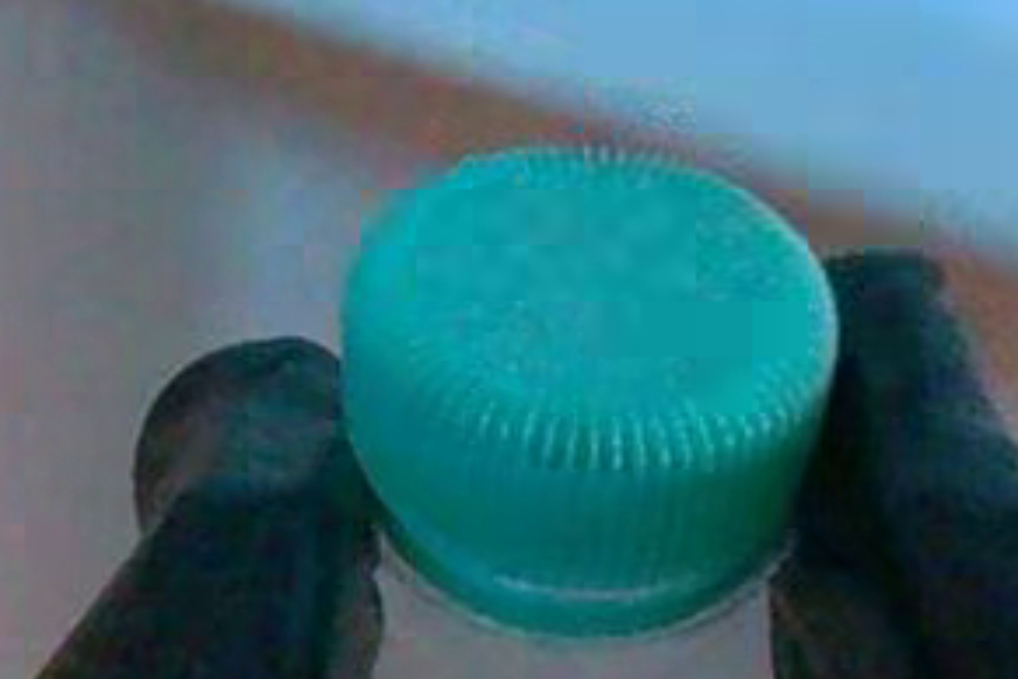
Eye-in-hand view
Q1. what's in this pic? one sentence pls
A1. A teal ridged plastic cap sits between two dark gripper fingers, against a blurry background.

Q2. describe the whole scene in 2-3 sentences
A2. A round teal cap with fine ridges around its side is in the middle of the frame, with a dark gripper finger on either side. Behind it is a blurry greyish surface, with a brownish diagonal band and a light blue area at the upper right. The image is low-res with visible compression blocks.

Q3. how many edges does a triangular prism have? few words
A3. Nine edges

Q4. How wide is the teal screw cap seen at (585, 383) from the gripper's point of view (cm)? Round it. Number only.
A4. 3

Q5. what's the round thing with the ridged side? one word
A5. Cap

